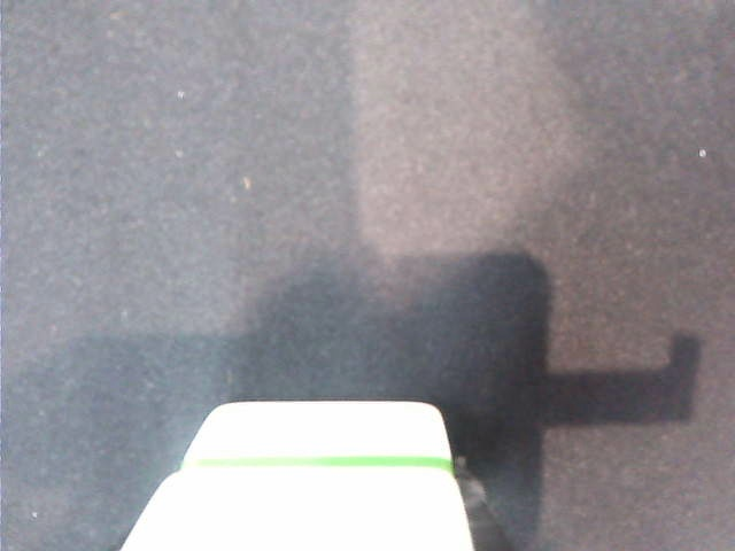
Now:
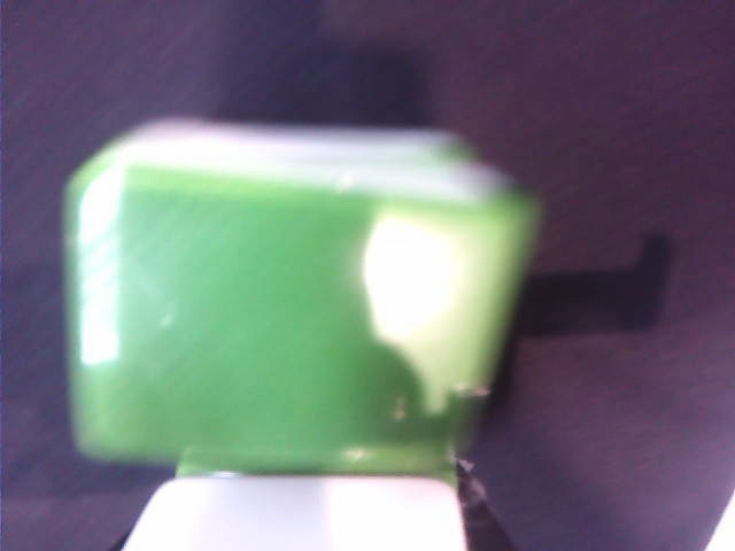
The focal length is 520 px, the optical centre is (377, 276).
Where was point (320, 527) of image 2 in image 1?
out of view
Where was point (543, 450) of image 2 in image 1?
out of view
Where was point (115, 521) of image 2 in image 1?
out of view
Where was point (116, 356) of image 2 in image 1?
out of view
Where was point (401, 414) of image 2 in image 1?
out of view
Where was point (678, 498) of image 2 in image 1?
out of view
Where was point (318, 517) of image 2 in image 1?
out of view
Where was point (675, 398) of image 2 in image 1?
out of view
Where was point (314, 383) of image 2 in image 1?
out of view
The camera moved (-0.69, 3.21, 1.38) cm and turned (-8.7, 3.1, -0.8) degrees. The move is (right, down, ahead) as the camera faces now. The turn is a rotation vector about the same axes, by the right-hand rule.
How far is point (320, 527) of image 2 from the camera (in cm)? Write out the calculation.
In image 1: out of view, so can't triangulate
Estimated depth ≈ 6.1 cm
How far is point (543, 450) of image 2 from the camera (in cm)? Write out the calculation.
In image 1: out of view, so can't triangulate
Estimated depth ≈ 12.3 cm
